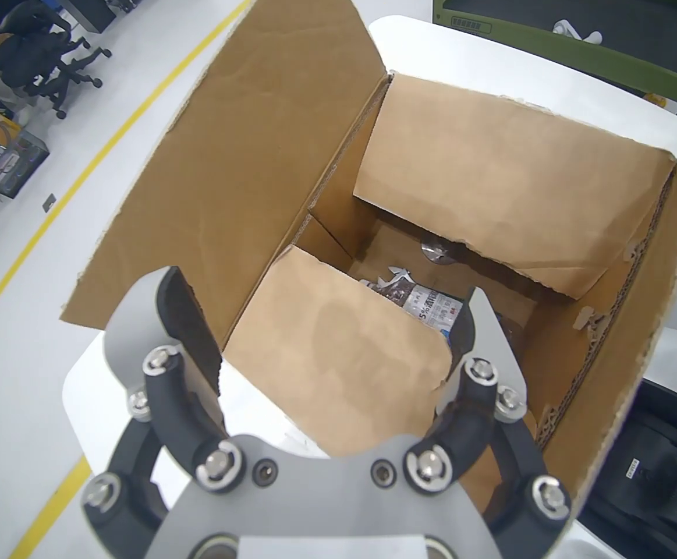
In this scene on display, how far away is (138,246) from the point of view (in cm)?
17.6

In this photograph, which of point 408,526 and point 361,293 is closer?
point 408,526

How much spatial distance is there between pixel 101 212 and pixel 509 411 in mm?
2049

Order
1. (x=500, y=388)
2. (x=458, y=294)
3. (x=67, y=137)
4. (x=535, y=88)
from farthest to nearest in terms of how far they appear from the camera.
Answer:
(x=67, y=137), (x=535, y=88), (x=458, y=294), (x=500, y=388)

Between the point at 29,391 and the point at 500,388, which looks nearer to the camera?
the point at 500,388

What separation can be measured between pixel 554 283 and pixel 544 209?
0.063 m

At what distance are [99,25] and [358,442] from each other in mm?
3848

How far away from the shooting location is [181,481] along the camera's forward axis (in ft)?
1.250

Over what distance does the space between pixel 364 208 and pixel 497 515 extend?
0.319 meters

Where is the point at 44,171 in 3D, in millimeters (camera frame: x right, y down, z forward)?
(-2121, -779, 1770)

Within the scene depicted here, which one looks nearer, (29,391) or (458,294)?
(458,294)

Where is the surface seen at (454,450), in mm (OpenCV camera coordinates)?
(27, 39, 64)

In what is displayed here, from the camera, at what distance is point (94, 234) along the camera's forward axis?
1.457 meters

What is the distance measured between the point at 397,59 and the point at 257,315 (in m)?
0.529

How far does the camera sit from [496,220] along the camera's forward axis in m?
0.253

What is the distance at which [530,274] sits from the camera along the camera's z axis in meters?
0.246

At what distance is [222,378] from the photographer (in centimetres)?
40.9

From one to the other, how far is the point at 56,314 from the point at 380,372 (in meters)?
1.950

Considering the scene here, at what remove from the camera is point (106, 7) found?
214.1cm

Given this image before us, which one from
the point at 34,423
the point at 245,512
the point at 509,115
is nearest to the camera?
the point at 245,512

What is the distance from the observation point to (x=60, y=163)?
174.3cm

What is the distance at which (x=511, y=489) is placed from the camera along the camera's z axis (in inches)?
2.69

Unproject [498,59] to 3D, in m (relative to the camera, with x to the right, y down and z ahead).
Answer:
(0.267, -0.365, 0.443)
